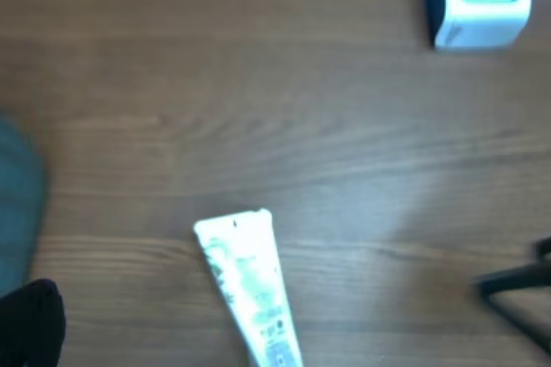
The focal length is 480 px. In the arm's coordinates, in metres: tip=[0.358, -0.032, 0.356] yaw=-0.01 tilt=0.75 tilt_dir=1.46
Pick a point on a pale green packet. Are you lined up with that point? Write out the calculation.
Pale green packet: at (236, 237)
Spot straight below the gripper: (266, 286)
Gap right in the picture ≈ -0.028 m
Gap up in the picture ≈ 0.042 m
Picture right, in the arm's axes = (cos(yaw), sin(yaw)) = (cos(-0.01), sin(-0.01)) = (1.000, -0.010)
Picture up, in the arm's axes = (-sin(yaw), cos(yaw)) = (0.010, 1.000)
Move = gap right * picture right + gap up * picture up = -0.028 * (1.000, -0.010) + 0.042 * (0.010, 1.000) = (-0.028, 0.042) m
New position = tip + move = (0.358, -0.032) + (-0.028, 0.042) = (0.330, 0.010) m
Distance to move = sqrt((-0.028)^2 + 0.042^2) = 0.050 m
Lined up (within 0.02 m)? 0.050 >= 0.02, so no
